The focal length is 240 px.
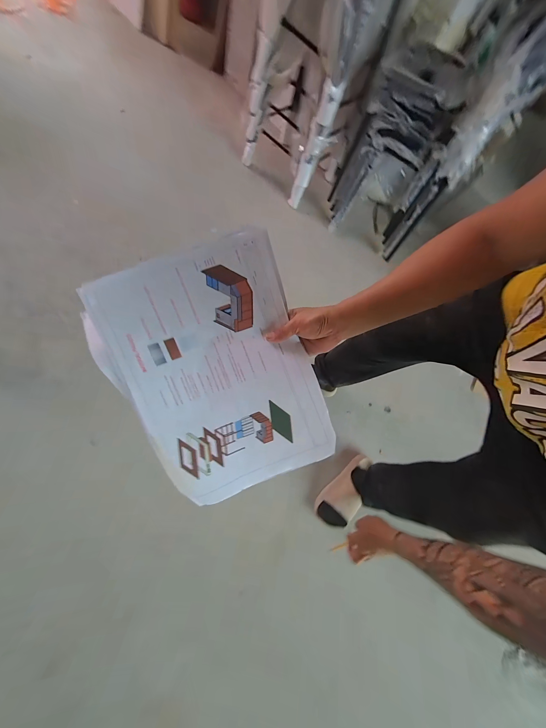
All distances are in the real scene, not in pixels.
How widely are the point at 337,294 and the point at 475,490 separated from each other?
1.237 metres

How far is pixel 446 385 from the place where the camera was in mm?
1013

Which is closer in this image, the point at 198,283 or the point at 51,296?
the point at 198,283

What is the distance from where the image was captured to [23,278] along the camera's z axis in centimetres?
87.5

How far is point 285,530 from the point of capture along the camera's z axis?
844 mm

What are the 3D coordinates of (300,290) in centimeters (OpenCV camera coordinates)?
(17.1, -46.4, 153.0)

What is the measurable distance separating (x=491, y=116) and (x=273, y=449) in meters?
1.316

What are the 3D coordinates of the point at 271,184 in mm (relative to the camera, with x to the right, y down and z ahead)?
(-9, -1064, 1437)

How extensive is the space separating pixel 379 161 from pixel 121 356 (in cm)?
135.1

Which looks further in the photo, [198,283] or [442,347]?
[442,347]

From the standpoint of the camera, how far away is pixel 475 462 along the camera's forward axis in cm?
57.7

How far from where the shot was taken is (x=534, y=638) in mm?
261

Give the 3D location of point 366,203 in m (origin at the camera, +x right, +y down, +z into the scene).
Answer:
(0.605, -1.040, 1.569)

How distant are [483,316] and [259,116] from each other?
4.544ft

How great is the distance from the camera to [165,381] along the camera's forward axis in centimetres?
41.7

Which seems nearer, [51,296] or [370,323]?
[370,323]

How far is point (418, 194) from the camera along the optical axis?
1.099 meters

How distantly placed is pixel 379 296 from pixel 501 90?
1.059 meters

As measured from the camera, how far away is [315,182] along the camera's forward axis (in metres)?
1.510

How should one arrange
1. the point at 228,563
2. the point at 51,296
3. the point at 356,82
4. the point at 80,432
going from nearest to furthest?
the point at 80,432 < the point at 228,563 < the point at 51,296 < the point at 356,82

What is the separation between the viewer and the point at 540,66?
753mm

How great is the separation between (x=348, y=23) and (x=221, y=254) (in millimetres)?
1126

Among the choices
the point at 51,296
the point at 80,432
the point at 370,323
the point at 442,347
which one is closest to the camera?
the point at 370,323
